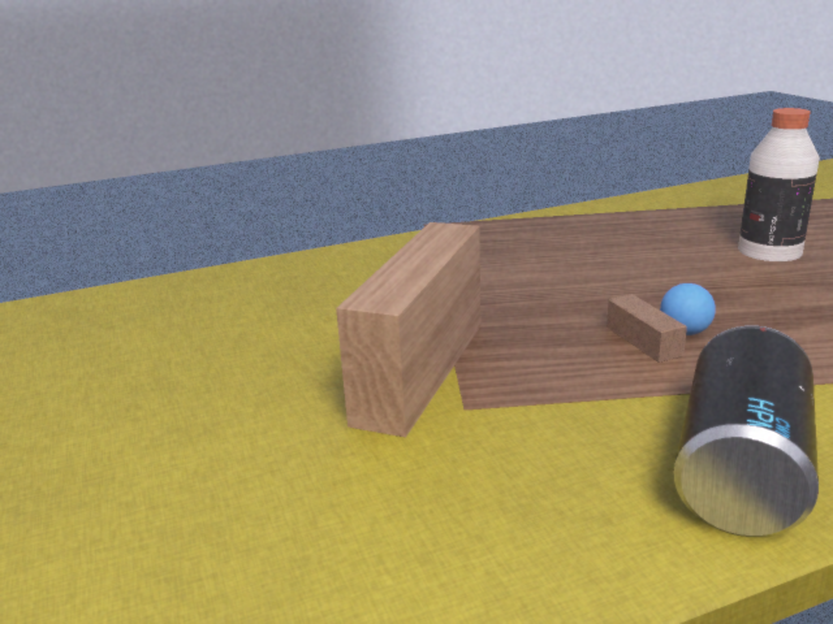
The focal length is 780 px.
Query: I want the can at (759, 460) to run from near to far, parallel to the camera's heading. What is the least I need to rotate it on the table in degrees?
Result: 25
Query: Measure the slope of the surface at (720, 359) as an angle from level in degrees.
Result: 36
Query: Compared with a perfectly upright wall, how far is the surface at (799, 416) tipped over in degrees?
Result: 48
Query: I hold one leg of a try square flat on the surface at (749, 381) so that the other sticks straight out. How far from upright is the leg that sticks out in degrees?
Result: 6
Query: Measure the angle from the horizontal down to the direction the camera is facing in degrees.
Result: 25
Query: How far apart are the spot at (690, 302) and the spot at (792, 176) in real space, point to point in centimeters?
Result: 21
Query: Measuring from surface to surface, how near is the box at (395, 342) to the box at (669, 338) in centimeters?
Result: 10
